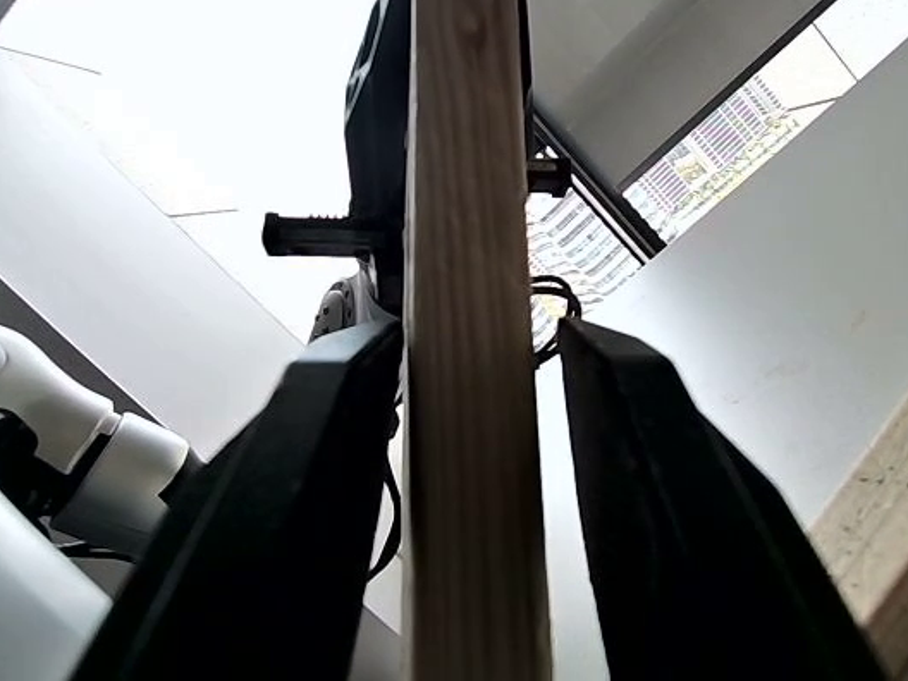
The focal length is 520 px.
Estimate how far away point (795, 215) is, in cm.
40.3
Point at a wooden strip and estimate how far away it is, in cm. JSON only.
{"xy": [473, 594], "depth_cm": 8.3}
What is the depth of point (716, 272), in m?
0.42
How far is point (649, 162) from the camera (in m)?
1.48
